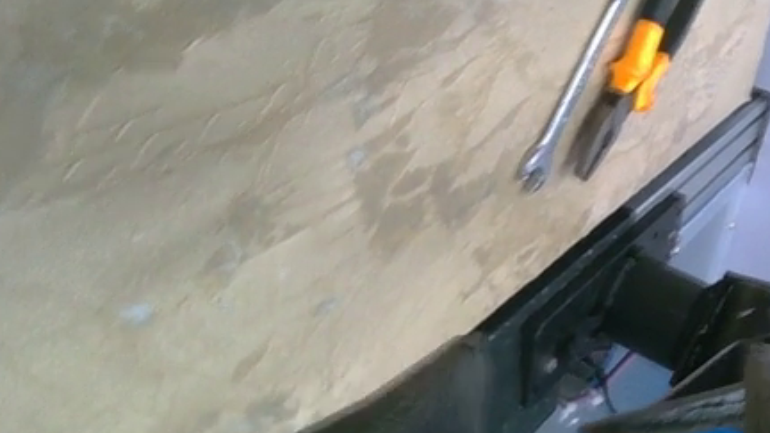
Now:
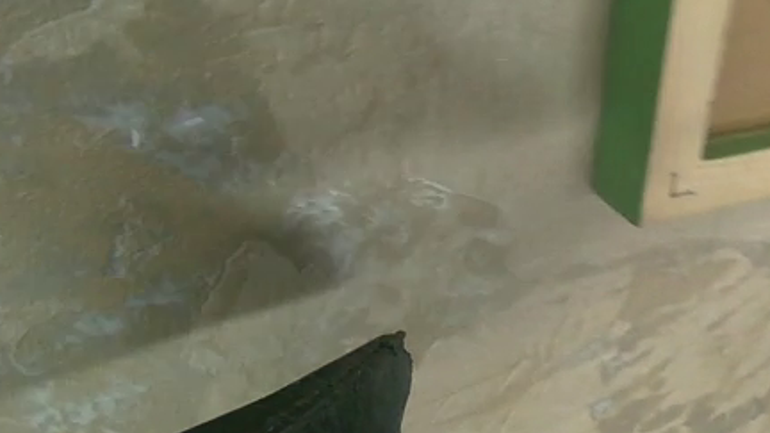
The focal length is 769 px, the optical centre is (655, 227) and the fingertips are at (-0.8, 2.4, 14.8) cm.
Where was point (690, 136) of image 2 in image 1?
out of view
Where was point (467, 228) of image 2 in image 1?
out of view
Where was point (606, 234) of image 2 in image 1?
out of view
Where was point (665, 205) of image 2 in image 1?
out of view
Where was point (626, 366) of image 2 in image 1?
[375, 111]
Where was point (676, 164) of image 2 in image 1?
out of view
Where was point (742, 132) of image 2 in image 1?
out of view
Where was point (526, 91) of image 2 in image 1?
out of view
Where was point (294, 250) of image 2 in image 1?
out of view
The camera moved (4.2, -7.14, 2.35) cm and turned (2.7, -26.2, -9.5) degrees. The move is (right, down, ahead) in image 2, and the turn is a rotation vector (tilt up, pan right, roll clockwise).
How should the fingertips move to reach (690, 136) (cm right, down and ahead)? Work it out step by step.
In image 1: out of view, so can't triangulate
Depth by eye ≈ 16.8 cm
Right of the camera = (x − centre x) × depth ÷ focal length = (690 − 655) × 16.8 ÷ 769 = 0.8 cm
Down from the camera = (y − centre y) × depth ÷ focal length = (136 − 227) × 16.8 ÷ 769 = -2.0 cm
Offset = (right, down, depth) − fingertips = (0.8, -2.0, 16.8) − (-0.8, 2.4, 14.8) = (1.6, -4.4, 2.0) cm
Between the fingers? no
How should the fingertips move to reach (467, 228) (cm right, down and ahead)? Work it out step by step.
In image 1: out of view, so can't triangulate
Depth by eye ≈ 17.0 cm
Right of the camera = (x − centre x) × depth ÷ focal length = (467 − 655) × 17.0 ÷ 769 = -4.2 cm
Down from the camera = (y − centre y) × depth ÷ focal length = (228 − 227) × 17.0 ÷ 769 = 0.0 cm
Offset = (right, down, depth) − fingertips = (-4.2, 0.0, 17.0) − (-0.8, 2.4, 14.8) = (-3.4, -2.4, 2.2) cm
Between the fingers? no
